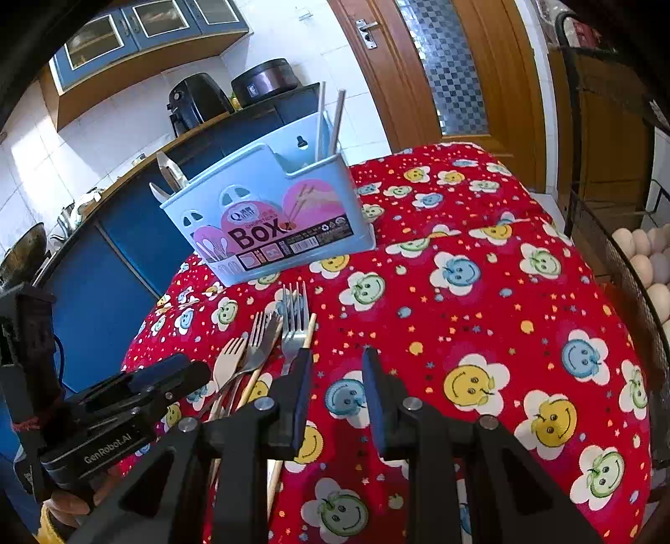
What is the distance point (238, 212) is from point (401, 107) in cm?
123.9

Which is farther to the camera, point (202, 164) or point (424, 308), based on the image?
point (202, 164)

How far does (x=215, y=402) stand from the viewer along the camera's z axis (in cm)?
18.2

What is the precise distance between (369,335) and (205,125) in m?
0.844

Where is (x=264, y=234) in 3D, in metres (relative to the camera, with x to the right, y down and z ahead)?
(-0.067, -0.054, 0.234)

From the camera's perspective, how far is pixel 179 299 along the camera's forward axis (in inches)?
14.13

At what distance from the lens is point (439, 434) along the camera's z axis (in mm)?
62

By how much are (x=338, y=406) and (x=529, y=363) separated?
0.119 metres

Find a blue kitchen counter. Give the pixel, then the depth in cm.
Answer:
(126, 234), 49.2 cm

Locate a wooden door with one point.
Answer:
[439, 72]

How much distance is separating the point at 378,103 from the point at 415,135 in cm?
25.3

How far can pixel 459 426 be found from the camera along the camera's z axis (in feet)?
0.224

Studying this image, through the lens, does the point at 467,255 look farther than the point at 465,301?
Yes

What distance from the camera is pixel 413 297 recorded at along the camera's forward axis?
7.14 inches

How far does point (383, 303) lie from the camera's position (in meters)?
0.189

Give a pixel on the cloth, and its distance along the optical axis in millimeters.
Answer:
[503, 313], 141 millimeters

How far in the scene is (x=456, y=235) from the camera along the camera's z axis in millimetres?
198

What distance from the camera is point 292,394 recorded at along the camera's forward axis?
8.6 centimetres

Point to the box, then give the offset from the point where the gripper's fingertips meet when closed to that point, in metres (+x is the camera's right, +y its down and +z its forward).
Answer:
(272, 213), offset (-0.057, -0.105, 0.085)

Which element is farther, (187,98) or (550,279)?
(187,98)

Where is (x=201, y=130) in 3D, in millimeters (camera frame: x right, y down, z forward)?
(-430, -512, 620)
